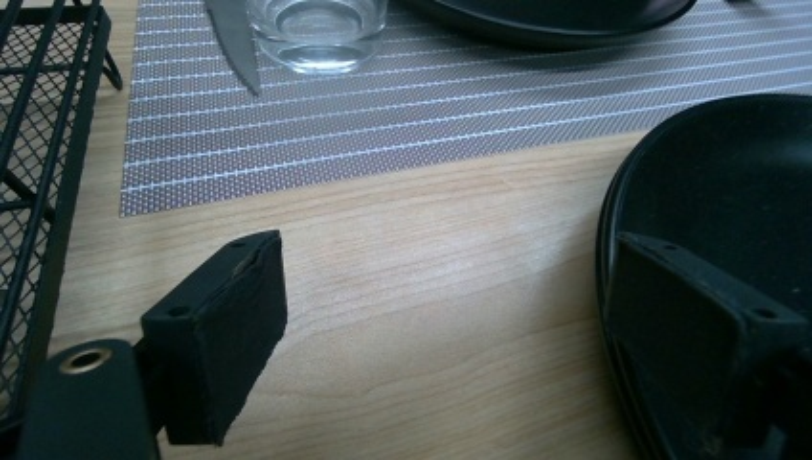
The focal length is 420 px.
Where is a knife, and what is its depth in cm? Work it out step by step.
Pixel: (240, 45)
Edge pixels: (223, 50), (252, 41)
Size in pixels = sqrt((252 - 223)^2 + (50 - 41)^2) = 30 px
Physical size: about 1.5 cm
Distance = focal length * physical size / size in pixels = 420 * 1.5 / 30 = 21.0 cm
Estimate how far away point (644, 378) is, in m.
0.10
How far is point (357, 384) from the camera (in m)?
0.13
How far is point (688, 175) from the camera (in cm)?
15.2
